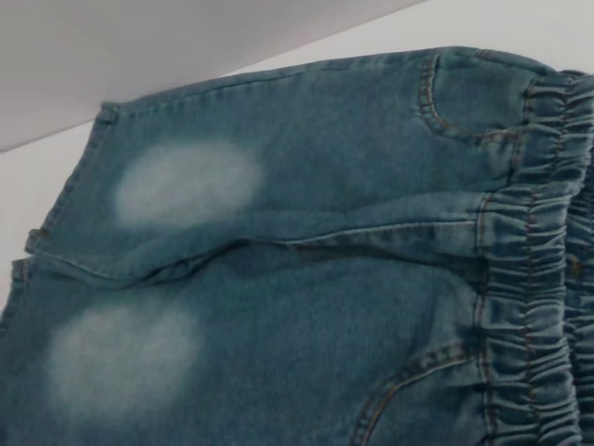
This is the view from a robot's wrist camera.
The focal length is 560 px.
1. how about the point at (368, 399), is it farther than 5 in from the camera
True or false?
True.
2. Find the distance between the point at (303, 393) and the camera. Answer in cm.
Roughly 32.7 cm.
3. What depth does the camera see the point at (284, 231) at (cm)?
Roughly 38.3 cm.
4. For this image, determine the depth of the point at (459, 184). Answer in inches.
Roughly 13.4 in.
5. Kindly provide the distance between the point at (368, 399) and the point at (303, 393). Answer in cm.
Roughly 4.2 cm.
